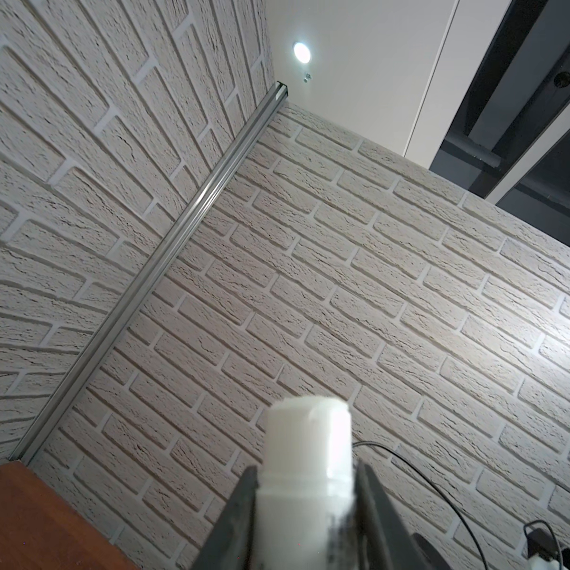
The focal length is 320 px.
distance gripper fingertips→the white glue stick? Tell me briefly.
0.024 meters from the fingertips.

